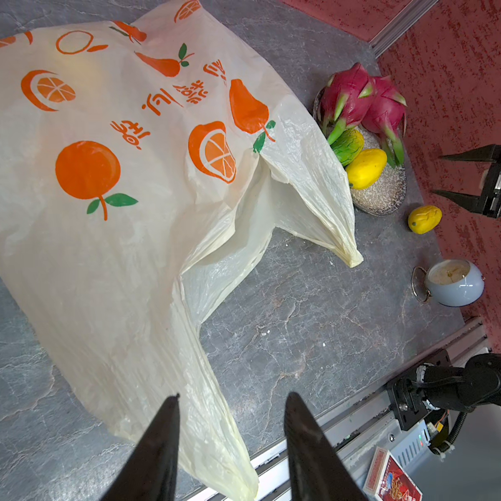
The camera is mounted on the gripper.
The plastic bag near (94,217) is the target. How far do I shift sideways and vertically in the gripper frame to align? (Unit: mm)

90 mm left; 22 mm up.

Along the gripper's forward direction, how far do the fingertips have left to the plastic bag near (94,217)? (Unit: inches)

4.4 in.

